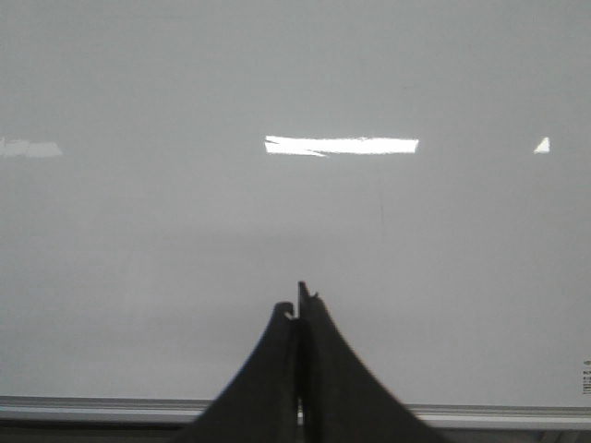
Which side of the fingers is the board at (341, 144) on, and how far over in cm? right: 3.3
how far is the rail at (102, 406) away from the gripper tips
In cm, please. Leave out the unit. 32.7
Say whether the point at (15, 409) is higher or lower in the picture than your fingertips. lower
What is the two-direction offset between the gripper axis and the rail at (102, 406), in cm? left: 15.9 / down: 20.9
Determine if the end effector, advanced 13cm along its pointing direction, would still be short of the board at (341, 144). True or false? true
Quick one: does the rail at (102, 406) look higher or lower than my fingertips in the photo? lower
